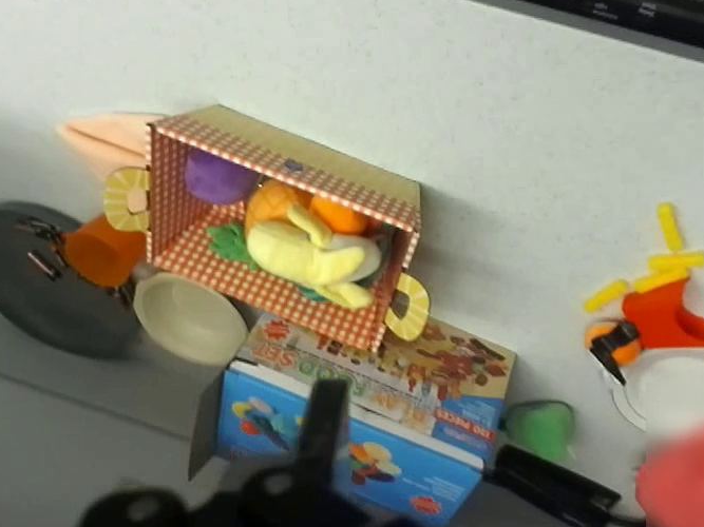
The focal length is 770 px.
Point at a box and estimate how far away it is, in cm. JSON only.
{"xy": [213, 130], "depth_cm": 73.5}
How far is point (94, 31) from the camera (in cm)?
77.0
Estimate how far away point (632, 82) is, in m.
0.651
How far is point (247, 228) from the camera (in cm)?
73.2
